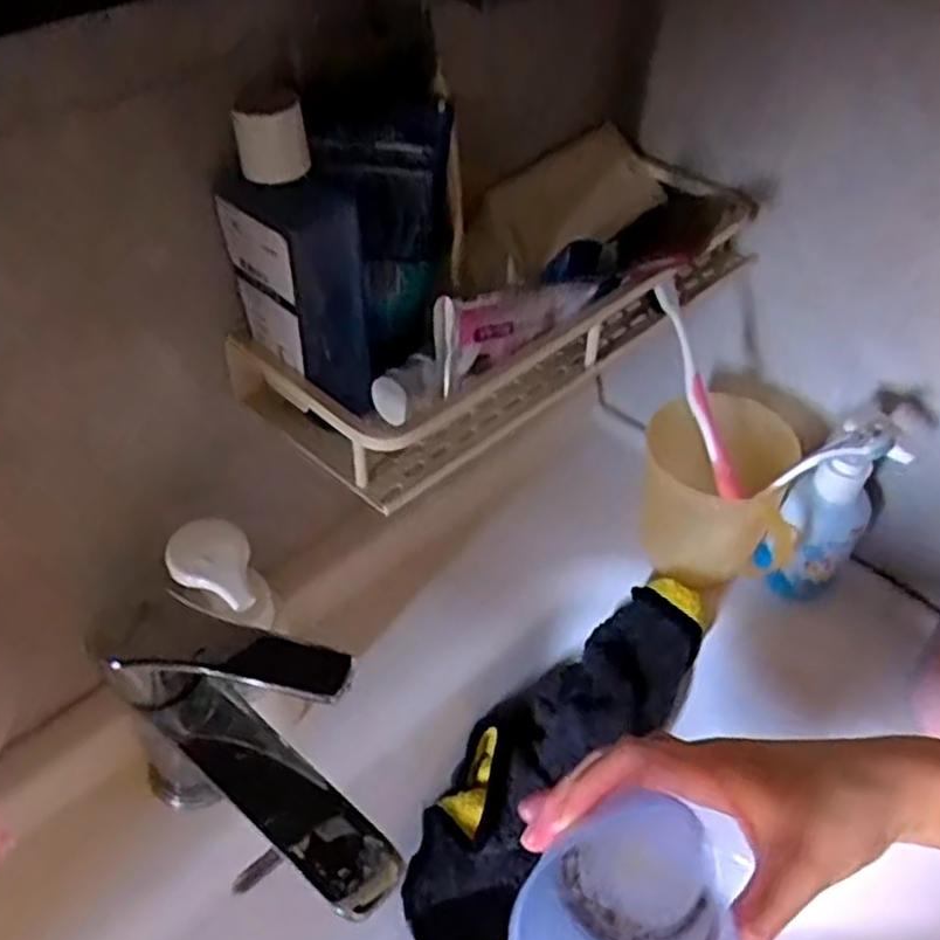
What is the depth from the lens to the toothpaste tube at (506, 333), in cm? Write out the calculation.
Edges: (439, 388), (598, 284)
Real size across the view ≈ 9.0 cm
Size in the image = √((598 − 439)² + (388 − 284)²) = 190 px
Focal length ≈ 860 px
Depth = focal length × real size ÷ size in the image = 860 × 9.0 ÷ 190 = 40.7 cm
